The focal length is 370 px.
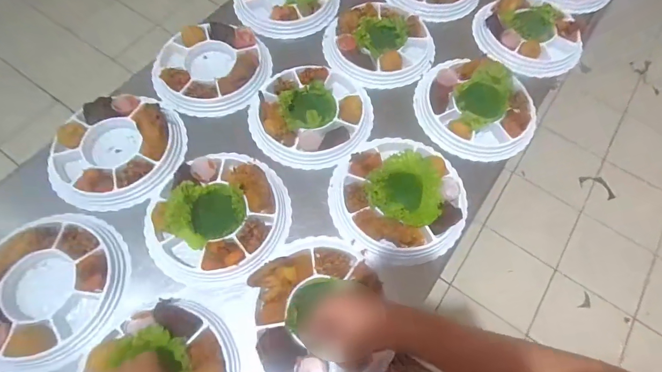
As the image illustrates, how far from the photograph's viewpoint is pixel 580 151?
1.598m

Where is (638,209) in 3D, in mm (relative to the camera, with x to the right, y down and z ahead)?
(1273, 97, 1524)

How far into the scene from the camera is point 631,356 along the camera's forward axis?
4.284 ft

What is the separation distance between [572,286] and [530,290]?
0.524 ft

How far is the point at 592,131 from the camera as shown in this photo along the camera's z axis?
5.900ft

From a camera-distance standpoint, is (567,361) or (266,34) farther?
(266,34)

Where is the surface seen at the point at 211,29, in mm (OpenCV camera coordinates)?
(-246, -322, 754)

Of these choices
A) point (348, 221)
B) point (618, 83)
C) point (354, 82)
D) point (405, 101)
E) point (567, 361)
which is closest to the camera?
point (567, 361)

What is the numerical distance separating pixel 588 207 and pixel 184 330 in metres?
1.651

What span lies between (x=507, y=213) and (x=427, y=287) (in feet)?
3.602

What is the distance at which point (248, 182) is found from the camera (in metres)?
0.612

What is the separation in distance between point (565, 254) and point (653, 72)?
3.517 ft

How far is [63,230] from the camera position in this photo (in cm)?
54.7

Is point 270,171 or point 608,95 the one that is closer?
point 270,171

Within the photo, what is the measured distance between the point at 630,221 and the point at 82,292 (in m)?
1.872

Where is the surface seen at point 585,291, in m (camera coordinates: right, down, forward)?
(0.955, 0.397, 1.379)

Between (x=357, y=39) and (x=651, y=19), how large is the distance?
1.839m

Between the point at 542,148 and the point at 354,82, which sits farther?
the point at 542,148

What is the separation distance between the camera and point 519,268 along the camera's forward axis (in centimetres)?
141.9

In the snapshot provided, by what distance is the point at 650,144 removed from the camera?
5.682ft

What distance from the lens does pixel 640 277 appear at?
1.429 m

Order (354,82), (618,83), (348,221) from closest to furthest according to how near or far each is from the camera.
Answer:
1. (348,221)
2. (354,82)
3. (618,83)

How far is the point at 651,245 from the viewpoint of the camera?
4.867 ft
